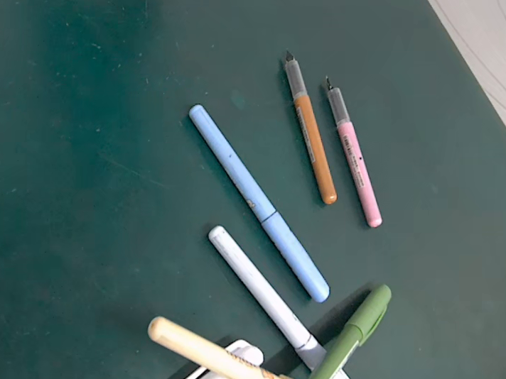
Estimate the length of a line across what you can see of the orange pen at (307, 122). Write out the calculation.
Real size ≈ 12.0 cm
Opposite edges: (287, 53), (331, 204)
Size in pixels = sqrt((331 - 287)^2 + (204 - 53)^2) = 157 px
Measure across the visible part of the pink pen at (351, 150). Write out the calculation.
Real size ≈ 12.0 cm
Opposite edges: (329, 81), (377, 227)
Size in pixels = sqrt((377 - 329)^2 + (227 - 81)^2) = 154 px
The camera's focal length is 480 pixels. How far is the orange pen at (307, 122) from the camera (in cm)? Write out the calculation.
Distance = focal length * real size / size in pixels = 480 * 12.0 / 157 = 36.7 cm
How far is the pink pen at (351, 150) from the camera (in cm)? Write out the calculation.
Distance = focal length * real size / size in pixels = 480 * 12.0 / 154 = 37.4 cm
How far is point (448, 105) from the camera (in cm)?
50.6
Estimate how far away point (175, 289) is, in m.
0.255
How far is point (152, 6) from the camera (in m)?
0.326
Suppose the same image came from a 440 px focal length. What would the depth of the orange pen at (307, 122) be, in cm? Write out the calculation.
Distance = focal length * real size / size in pixels = 440 * 12.0 / 157 = 33.6 cm
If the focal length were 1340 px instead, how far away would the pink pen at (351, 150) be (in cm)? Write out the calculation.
Distance = focal length * real size / size in pixels = 1340 * 12.0 / 154 = 104.4 cm
